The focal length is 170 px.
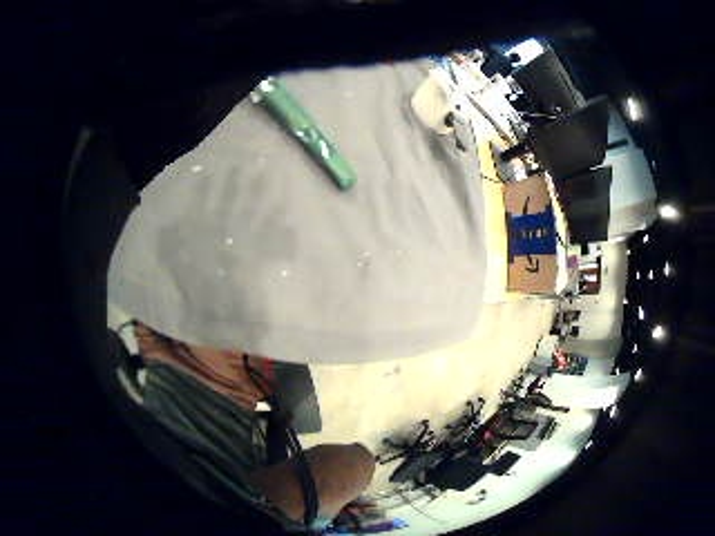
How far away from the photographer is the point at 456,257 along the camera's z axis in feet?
1.019

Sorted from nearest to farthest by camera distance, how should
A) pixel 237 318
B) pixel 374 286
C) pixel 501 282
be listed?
1. pixel 237 318
2. pixel 374 286
3. pixel 501 282

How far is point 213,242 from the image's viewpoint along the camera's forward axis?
0.523 feet

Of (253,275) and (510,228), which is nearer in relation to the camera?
(253,275)

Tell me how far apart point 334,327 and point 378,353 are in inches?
3.35

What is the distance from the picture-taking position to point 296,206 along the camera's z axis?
0.671ft

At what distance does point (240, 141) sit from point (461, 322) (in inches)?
19.46

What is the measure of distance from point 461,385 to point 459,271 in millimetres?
1677

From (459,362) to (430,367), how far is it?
1.082 ft

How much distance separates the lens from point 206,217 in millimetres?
157

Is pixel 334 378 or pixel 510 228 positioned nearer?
pixel 510 228

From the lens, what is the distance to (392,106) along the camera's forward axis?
292 millimetres

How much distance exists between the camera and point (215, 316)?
15.1 cm

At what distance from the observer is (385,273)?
0.244 m

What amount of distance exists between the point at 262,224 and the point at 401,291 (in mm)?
211

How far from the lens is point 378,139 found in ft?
0.872

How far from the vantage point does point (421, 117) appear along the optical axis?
317 mm

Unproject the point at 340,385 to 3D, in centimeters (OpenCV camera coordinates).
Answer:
(-12.8, 89.2, 88.9)

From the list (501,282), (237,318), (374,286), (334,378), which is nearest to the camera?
(237,318)

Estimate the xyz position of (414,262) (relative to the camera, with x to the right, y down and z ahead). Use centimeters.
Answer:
(8.5, 2.9, 26.6)

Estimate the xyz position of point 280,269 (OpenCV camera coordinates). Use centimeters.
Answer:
(-9.4, 2.9, 19.0)

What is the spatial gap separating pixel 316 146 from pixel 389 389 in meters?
1.458

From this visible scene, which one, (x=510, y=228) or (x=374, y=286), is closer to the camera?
(x=374, y=286)
